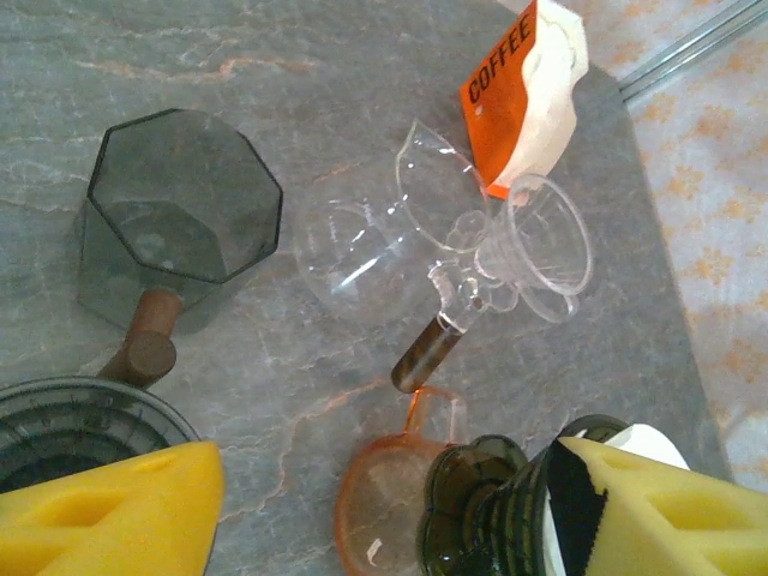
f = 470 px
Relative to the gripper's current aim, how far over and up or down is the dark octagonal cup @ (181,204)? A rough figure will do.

Left: 9 centimeters, up: 2 centimeters

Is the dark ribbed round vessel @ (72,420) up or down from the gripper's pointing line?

Down

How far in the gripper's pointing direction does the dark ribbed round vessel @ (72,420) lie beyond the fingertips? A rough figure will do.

Approx. 7 centimeters

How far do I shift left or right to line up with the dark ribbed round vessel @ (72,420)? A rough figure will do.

Left: 12 centimeters

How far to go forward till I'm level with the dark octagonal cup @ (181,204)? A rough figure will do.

Approx. 13 centimeters

